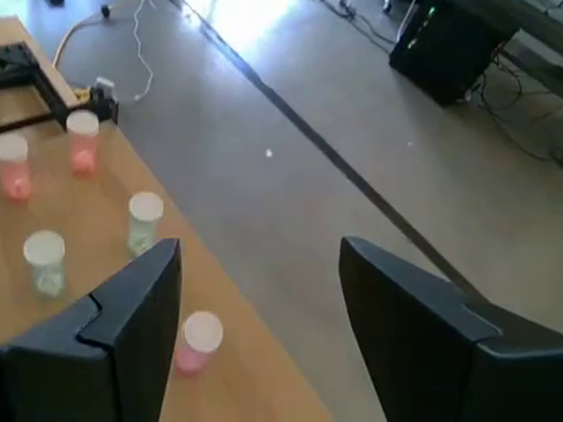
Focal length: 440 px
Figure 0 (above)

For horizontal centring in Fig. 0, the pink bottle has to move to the right.
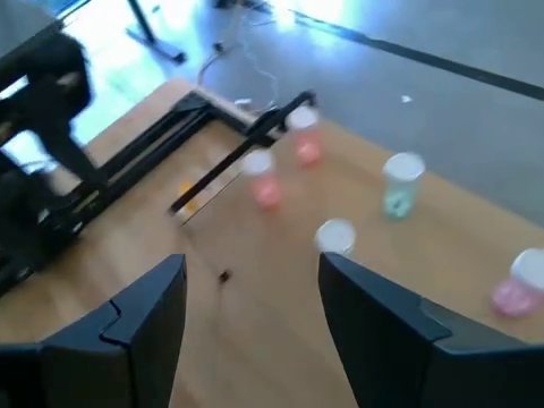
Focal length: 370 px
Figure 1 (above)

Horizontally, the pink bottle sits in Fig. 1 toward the right.
